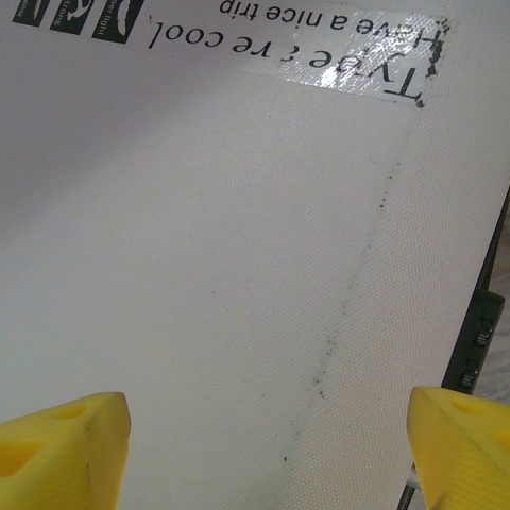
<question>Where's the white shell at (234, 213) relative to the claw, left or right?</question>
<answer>left</answer>
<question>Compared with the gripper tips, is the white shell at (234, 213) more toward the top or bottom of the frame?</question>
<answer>top</answer>
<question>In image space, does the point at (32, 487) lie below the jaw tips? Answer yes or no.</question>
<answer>yes</answer>
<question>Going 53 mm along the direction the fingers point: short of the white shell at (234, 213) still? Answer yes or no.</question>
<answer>yes</answer>
